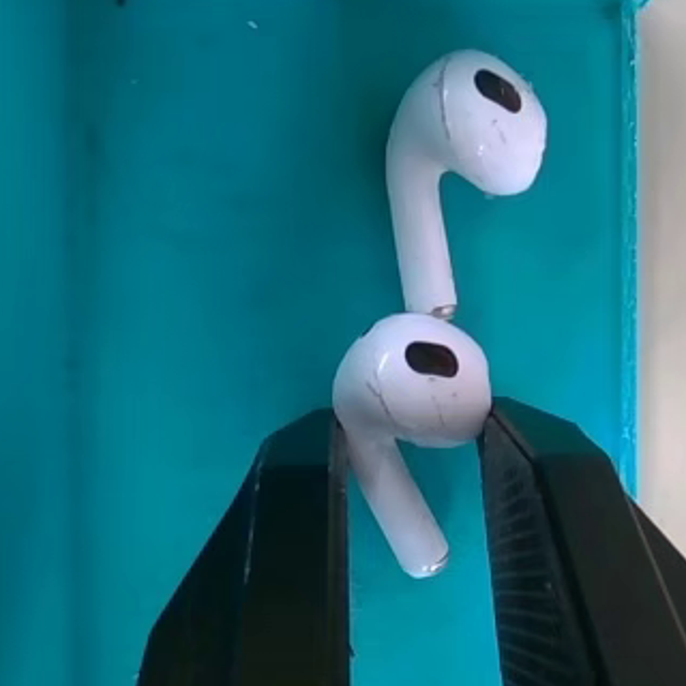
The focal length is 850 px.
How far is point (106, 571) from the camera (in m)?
0.124
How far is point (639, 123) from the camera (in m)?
0.129
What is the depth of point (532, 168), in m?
0.106
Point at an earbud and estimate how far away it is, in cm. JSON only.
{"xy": [410, 382], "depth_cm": 9.3}
